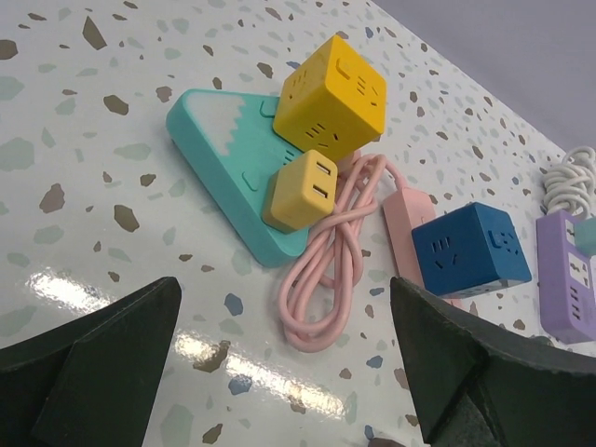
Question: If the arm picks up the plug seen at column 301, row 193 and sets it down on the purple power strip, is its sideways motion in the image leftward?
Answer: no

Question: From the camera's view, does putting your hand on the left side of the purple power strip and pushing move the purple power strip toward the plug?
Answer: no

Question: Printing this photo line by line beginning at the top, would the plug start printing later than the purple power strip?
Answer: no

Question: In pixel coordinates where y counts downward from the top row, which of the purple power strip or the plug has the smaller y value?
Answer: the plug

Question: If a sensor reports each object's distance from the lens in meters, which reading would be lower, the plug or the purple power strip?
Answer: the plug

